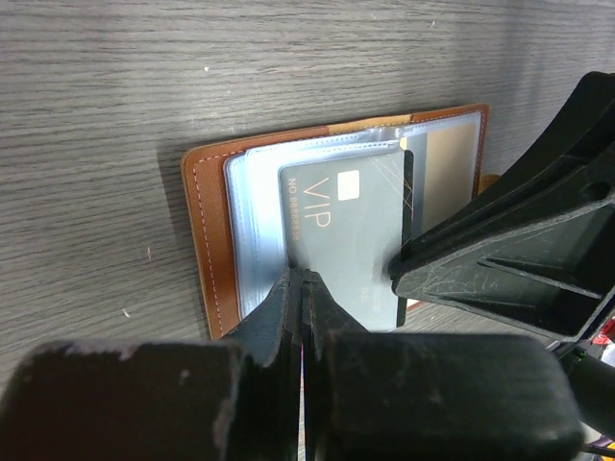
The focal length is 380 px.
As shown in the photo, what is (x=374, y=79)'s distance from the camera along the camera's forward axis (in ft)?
0.511

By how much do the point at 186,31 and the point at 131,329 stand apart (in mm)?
99

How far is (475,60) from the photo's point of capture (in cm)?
18.6

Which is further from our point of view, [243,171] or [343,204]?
[343,204]

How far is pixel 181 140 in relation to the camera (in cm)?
12.1

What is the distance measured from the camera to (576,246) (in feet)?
0.489

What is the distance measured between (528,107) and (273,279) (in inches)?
7.51

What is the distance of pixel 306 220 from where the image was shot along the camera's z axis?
0.142 meters

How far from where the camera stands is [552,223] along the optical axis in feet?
0.445

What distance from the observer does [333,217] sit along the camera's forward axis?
0.147 m

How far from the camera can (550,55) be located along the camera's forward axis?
0.221 meters

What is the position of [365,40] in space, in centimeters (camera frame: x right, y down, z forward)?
(2.3, -7.6, 14.8)

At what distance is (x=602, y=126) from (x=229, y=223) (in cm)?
14.9

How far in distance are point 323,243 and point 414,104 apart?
0.080 metres

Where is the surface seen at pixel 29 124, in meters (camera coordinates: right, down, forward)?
(-0.074, -0.029, 0.099)

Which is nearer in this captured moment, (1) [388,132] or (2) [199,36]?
(2) [199,36]

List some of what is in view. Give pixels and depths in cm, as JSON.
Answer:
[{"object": "grey-green VIP card", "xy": [346, 239], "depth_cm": 15.3}, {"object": "card holder", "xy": [203, 239], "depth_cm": 12.8}]

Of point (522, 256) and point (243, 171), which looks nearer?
point (243, 171)
